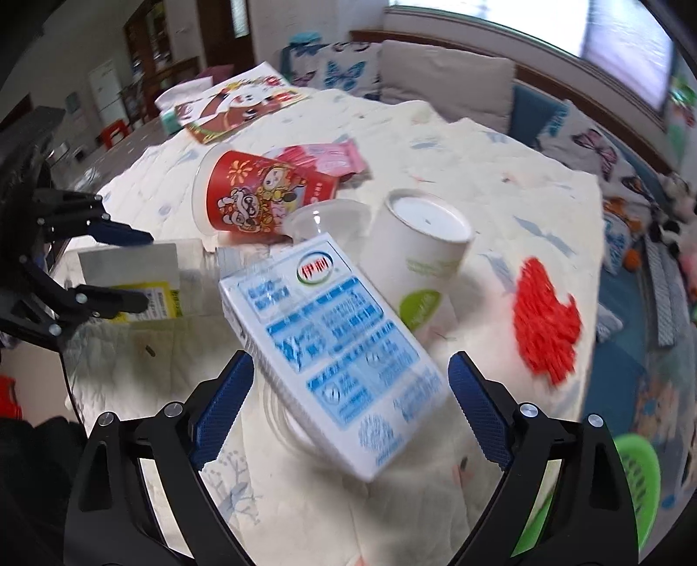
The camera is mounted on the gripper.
**Question:** What's the depth of the red scrubber at (544, 322) in this frame (mm)? Digits only.
**Answer:** 144

**Question:** What's the range from the camera to the blue-and-white milk carton at (330, 348) (mm)? Digits only.
**Answer:** 109

**Question:** The bottle at (130, 266) or the point at (358, 340), farther from camera?
**Answer:** bottle at (130, 266)

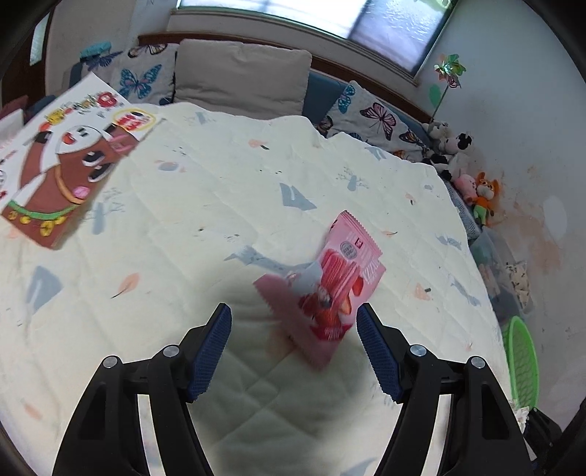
**Question:** What's the depth of the pink snack wrapper at (326, 286) in this frame (mm)? Digits only.
**Answer:** 154

**Question:** What's the range from the camera to the point at (444, 164) (mm)? Digits only.
**Answer:** 1008

**Question:** The point at (349, 360) or the point at (434, 170), farther from camera?
**Answer:** point at (434, 170)

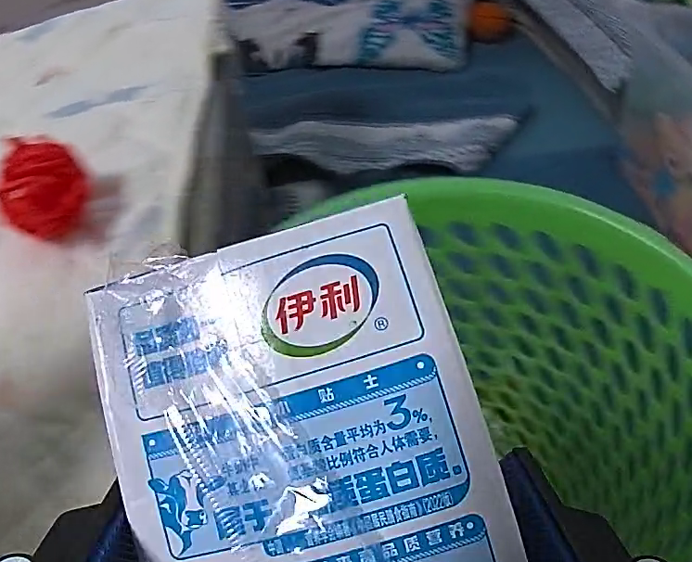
**Question:** What's the depth of the point at (514, 159) in this frame (mm)? Digits only.
**Answer:** 807

**Question:** What's the range from the camera to the point at (216, 204) (mm)? Digits only.
**Answer:** 336

**Question:** The point at (405, 168) or the point at (505, 437), farther from camera?
**Answer:** point at (405, 168)

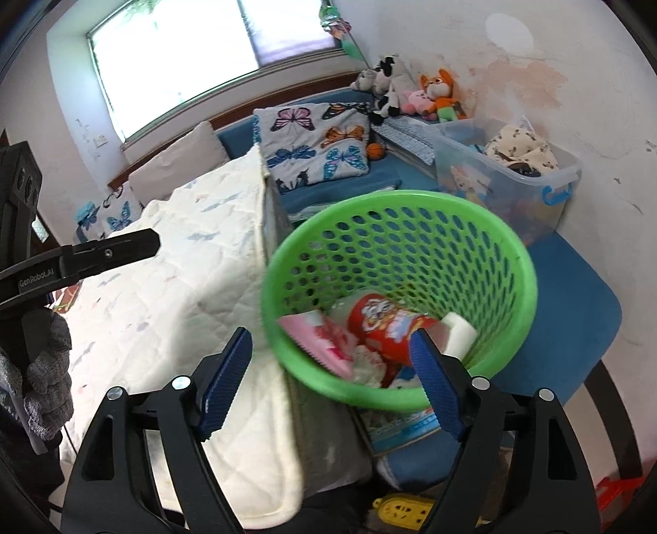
**Question:** What's the depth of the point at (379, 373) in this frame (mm)? Digits only.
**Answer:** 260

**Question:** What's the range from the camera to the point at (231, 229) (mm)? Digits only.
**Answer:** 367

**Question:** The point at (316, 424) or the point at (446, 201), farther from camera?
**Answer:** point at (446, 201)

